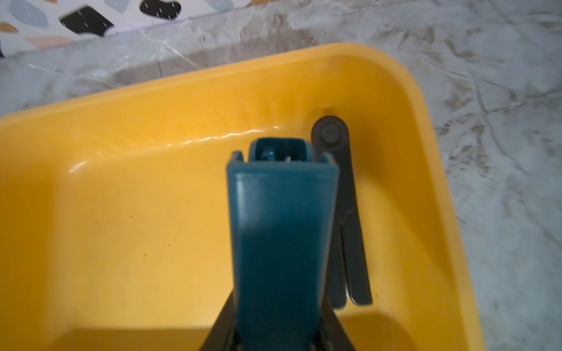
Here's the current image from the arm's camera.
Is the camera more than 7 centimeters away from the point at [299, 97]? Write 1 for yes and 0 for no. 1
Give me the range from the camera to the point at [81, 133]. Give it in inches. around 7.4 inches
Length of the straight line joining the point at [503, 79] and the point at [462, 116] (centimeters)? around 4.9 centimeters
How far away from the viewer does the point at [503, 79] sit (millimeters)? around 189 millimeters
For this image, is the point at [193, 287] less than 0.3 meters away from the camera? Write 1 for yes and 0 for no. 1
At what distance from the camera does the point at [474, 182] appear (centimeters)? around 18.0 centimeters
